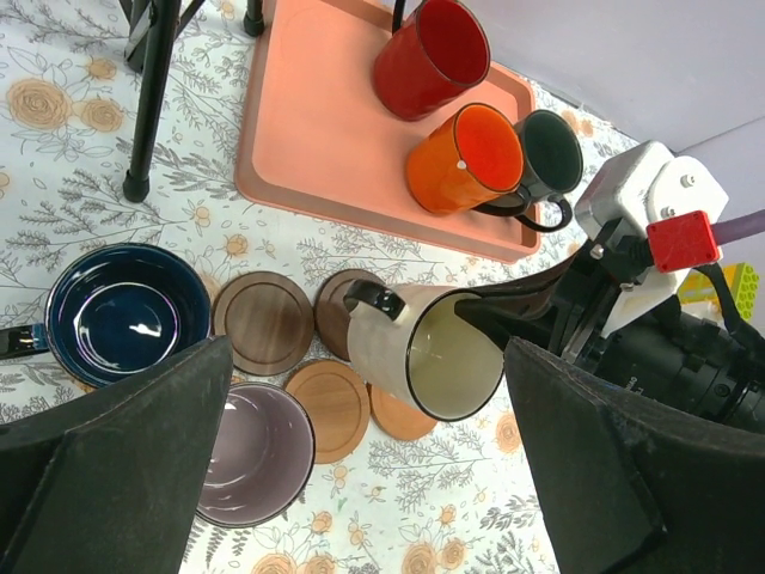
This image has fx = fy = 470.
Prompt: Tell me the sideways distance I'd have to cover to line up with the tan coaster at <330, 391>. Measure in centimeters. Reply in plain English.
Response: With respect to the gripper tips, the lateral displacement of the tan coaster at <330, 391> is 3.8cm to the left.

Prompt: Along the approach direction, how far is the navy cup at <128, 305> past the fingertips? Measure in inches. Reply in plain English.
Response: Measured along the approach axis, the fingertips are short of the navy cup at <128, 305> by 5.0in.

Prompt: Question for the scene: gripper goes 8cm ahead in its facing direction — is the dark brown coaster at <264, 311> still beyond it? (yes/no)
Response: Yes.

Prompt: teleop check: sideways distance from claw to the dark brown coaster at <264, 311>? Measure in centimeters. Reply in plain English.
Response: To line the gripper up with the dark brown coaster at <264, 311>, it needs to move 9.3cm to the left.

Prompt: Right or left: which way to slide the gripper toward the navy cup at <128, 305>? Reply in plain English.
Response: Relative to the end effector, the navy cup at <128, 305> falls on the left.

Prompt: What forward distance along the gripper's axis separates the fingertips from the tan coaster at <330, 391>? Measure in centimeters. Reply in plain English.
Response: Ignoring sideways offset, the tan coaster at <330, 391> is ahead of the fingertips along the approach axis by 11.8cm.

